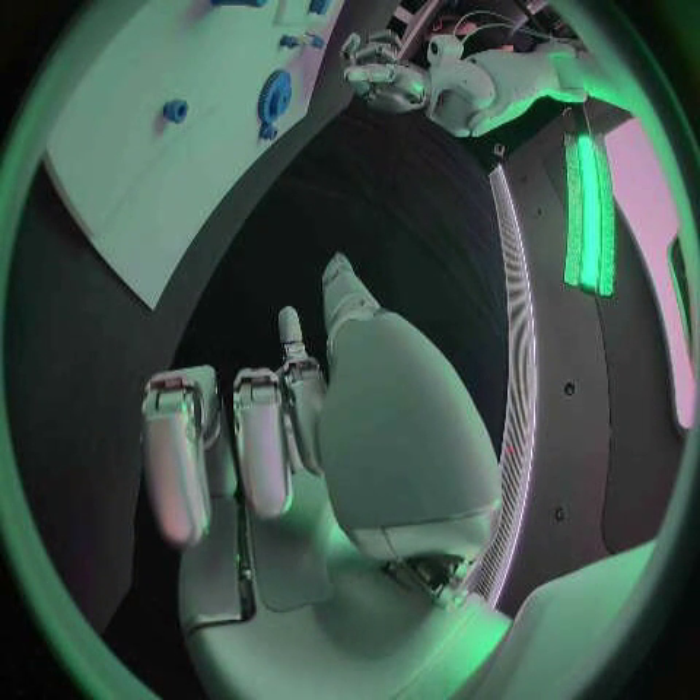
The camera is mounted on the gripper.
**Estimate the distance from the camera to the spot at pixel x=247, y=156. (Unit: cm) Answer in a sentence.**
The depth is 20.5 cm.

**Work out whether the spot at pixel x=172, y=347 or the spot at pixel x=206, y=175 is the more distant one. Answer in a sentence.**
My answer is the spot at pixel x=172, y=347.

**Tell which is farther away: the spot at pixel x=258, y=215 or the spot at pixel x=236, y=150. Tell me briefly.**
The spot at pixel x=258, y=215.

**With the spot at pixel x=194, y=213 as zero, what's the depth of the spot at pixel x=203, y=308, in cm? Tell me briefly.**
Roughly 10.3 cm farther from the camera.

**Any idea how far the spot at pixel x=236, y=150 is from the spot at pixel x=172, y=347, in cm? Tell me briefly.**
Estimated: 24.7 cm.

**Tell me how far it is between the spot at pixel x=206, y=175 and the spot at pixel x=194, y=213. (Unit: cm) Answer in a sentence.**
It's about 3.8 cm.

